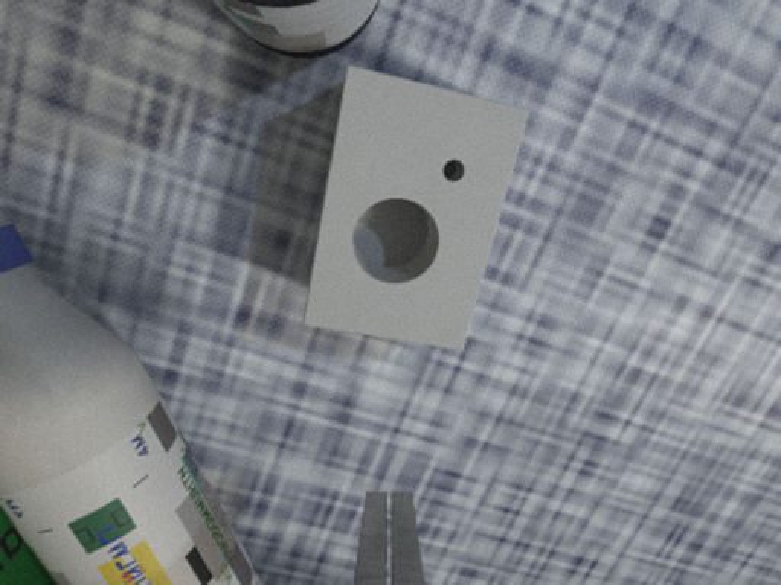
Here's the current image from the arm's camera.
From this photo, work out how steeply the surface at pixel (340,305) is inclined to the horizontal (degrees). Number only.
0
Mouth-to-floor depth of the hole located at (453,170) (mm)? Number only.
12
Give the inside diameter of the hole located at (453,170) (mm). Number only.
7
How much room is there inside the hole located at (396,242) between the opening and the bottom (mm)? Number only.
22
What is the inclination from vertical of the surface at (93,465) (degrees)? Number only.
55
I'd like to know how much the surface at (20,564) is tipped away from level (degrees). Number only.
90
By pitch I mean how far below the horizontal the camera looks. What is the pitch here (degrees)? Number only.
71
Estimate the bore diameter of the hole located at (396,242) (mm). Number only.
28
